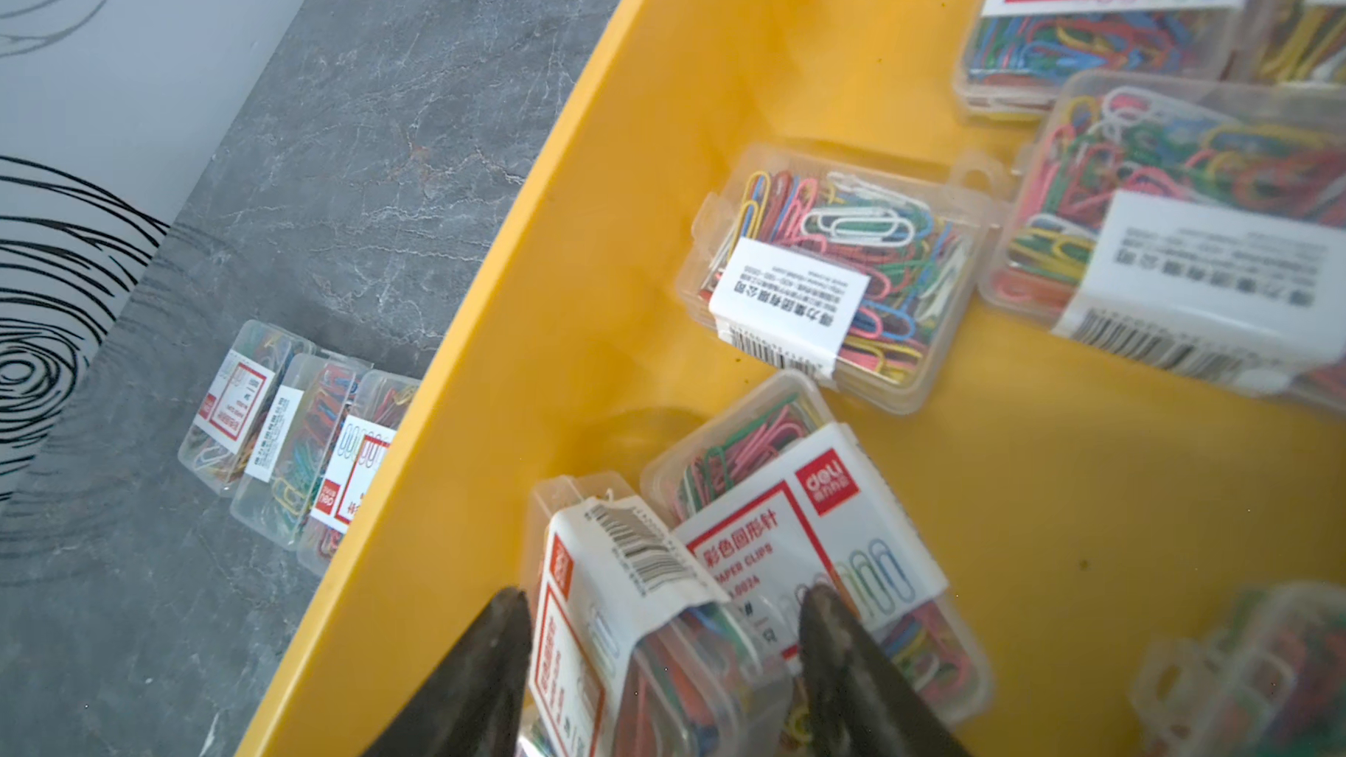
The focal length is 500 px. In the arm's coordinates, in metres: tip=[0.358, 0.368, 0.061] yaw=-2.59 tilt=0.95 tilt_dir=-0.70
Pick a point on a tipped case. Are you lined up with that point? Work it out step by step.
Tipped case: pixel (630, 623)
Where the gripper would land, going straight down: (667, 610)
Error right in the picture ≈ -0.005 m
Error up in the picture ≈ -0.002 m
Picture right, in the arm's axes = (cos(yaw), sin(yaw)) = (cos(-2.59), sin(-2.59)) = (-0.852, -0.524)
Picture up, in the arm's axes = (-sin(yaw), cos(yaw)) = (0.524, -0.852)
Move = error right × picture right + error up × picture up = -0.005 × (-0.852, -0.524) + (-0.002) × (0.524, -0.852) = (0.003, 0.004) m
Target = tip + move = (0.358, 0.368) + (0.003, 0.004) = (0.361, 0.372) m
Distance to move = √(0.003² + 0.004²) = 0.005 m
Lined up (within 0.02 m)? 0.005 < 0.02, so yes
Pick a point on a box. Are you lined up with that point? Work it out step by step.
Box: pixel (838, 278)
Where the gripper would land, going straight down: (667, 610)
Error right in the picture ≈ 0.038 m
Error up in the picture ≈ 0.068 m
Picture right, in the arm's axes = (cos(yaw), sin(yaw)) = (cos(-2.59), sin(-2.59)) = (-0.852, -0.524)
Picture up, in the arm's axes = (-sin(yaw), cos(yaw)) = (0.524, -0.852)
Move = error right × picture right + error up × picture up = 0.038 × (-0.852, -0.524) + 0.068 × (0.524, -0.852) = (0.003, -0.078) m
Target = tip + move = (0.358, 0.368) + (0.003, -0.078) = (0.361, 0.290) m
Distance to move = √(0.003² + (-0.078)²) = 0.078 m
Lined up (within 0.02 m)? 0.078 ≥ 0.02, so no
